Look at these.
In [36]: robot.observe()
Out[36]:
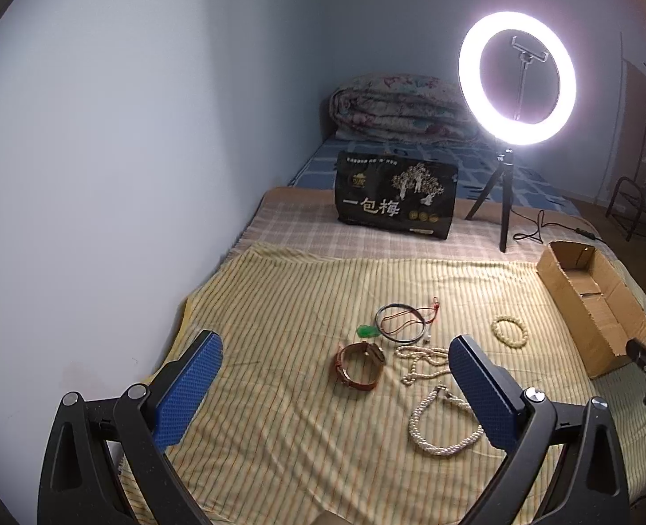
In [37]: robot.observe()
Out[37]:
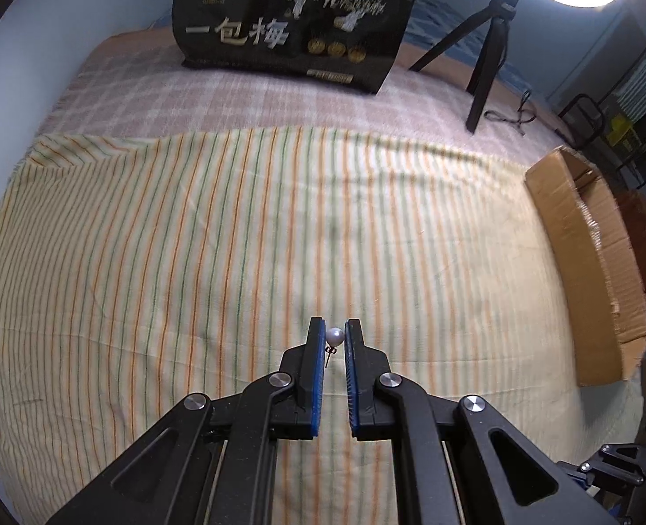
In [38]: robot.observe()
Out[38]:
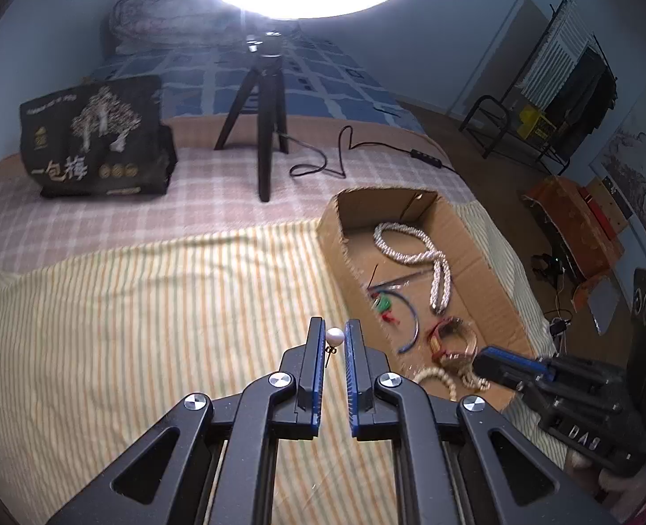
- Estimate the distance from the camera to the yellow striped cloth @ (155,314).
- approximately 22 cm
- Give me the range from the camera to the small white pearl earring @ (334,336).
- approximately 12 cm
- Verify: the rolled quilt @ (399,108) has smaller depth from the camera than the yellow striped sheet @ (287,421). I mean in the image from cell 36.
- no
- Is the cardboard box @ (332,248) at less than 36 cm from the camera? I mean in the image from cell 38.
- yes
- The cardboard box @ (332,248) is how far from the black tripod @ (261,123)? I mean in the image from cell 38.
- approximately 17 cm
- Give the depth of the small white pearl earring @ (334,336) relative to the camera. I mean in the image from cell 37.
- approximately 12 cm
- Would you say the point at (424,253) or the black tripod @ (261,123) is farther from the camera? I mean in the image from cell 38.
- the point at (424,253)
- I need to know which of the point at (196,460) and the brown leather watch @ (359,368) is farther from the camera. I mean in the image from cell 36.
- the brown leather watch @ (359,368)
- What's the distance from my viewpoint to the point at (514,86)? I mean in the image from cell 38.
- approximately 119 cm
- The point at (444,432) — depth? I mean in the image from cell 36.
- approximately 23 cm
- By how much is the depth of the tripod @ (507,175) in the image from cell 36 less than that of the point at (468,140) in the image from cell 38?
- 120 cm
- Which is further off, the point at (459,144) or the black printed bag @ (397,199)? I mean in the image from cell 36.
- the point at (459,144)
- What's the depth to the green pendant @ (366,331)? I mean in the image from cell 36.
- approximately 35 cm
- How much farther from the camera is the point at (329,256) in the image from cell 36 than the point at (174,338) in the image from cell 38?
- 27 cm
